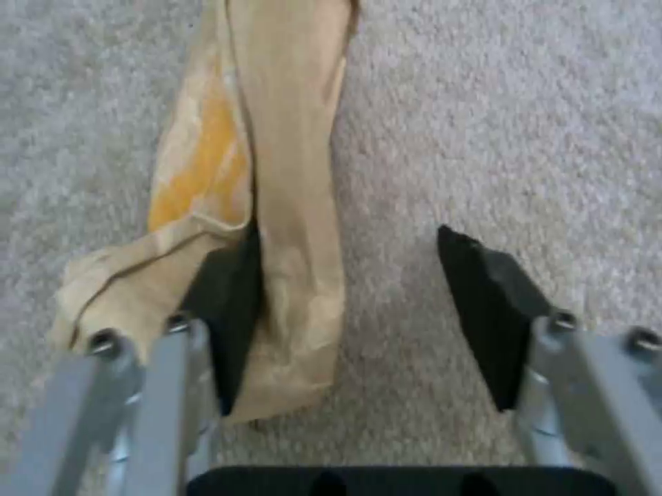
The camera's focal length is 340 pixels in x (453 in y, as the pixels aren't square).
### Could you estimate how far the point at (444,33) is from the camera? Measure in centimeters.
14.9

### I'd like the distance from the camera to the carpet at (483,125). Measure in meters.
0.140

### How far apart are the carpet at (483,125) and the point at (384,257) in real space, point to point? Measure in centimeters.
6.2

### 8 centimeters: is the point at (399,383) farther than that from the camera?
Yes

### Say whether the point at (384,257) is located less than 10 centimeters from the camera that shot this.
No

